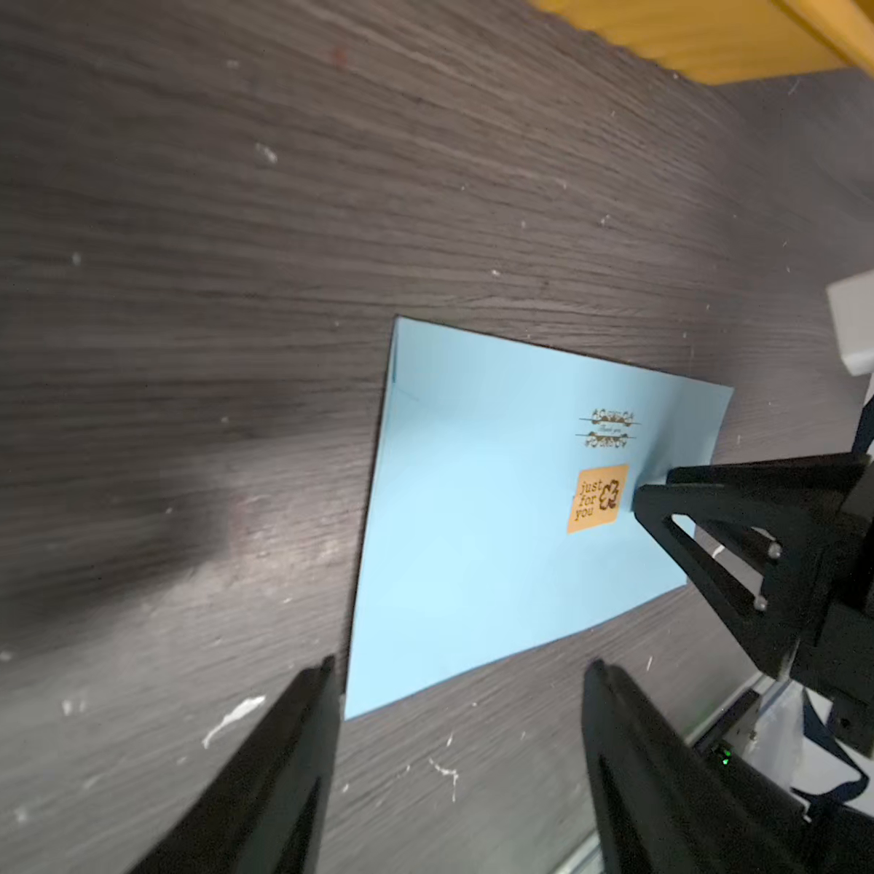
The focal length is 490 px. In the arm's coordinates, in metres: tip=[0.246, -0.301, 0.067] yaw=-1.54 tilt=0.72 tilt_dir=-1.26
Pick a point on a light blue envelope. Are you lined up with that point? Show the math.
Light blue envelope: pixel (500, 416)
Going straight down, the gripper lands at: (326, 579)
Offset right in the picture ≈ 0.063 m
Offset up in the picture ≈ 0.032 m
Picture right, in the arm's axes = (cos(yaw), sin(yaw)) = (cos(-1.54), sin(-1.54)) = (0.031, -1.000)
Picture up, in the arm's axes = (-sin(yaw), cos(yaw)) = (1.000, 0.031)
Move = offset right × picture right + offset up × picture up = 0.063 × (0.031, -1.000) + 0.032 × (1.000, 0.031) = (0.034, -0.062) m
Target = tip + move = (0.246, -0.301) + (0.034, -0.062) = (0.280, -0.363) m
Length of the move = √(0.034² + (-0.062)²) = 0.071 m
Lined up (within 0.02 m)? 0.071 ≥ 0.02, so no
